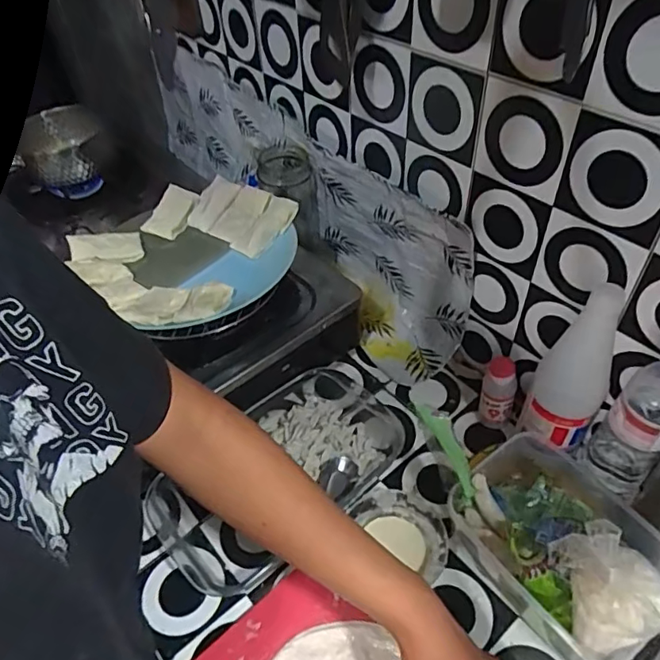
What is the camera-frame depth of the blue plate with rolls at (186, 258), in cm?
68.8
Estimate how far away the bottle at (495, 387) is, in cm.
66.0
